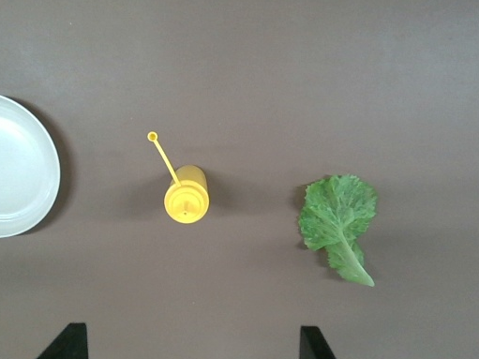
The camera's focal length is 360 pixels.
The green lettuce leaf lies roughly 40 cm from the fingertips.
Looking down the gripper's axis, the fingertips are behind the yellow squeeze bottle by 22 cm.
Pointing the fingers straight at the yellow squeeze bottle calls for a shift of 2 cm to the left and 4 cm up.
